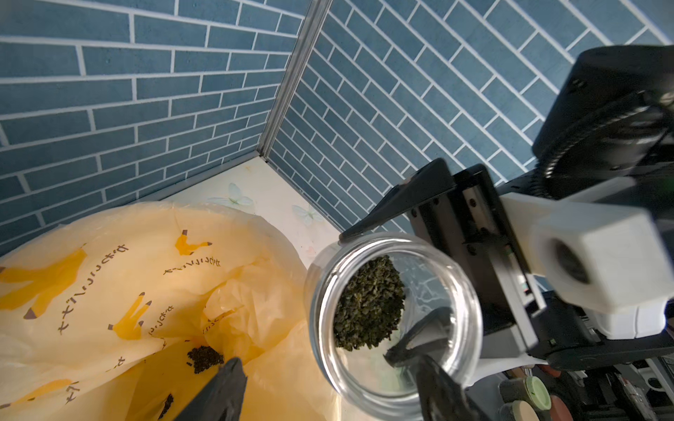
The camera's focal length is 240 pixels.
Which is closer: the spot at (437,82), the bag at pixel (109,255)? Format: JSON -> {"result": "bag at pixel (109,255)"}
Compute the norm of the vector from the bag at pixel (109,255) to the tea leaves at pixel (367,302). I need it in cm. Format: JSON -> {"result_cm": 24.0}
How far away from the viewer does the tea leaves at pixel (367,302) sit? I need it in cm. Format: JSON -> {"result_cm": 16.1}
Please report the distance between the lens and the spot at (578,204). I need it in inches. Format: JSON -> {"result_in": 4.0}
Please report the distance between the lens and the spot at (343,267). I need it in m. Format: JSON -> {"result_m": 0.110}
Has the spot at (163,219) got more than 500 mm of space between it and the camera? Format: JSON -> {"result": false}
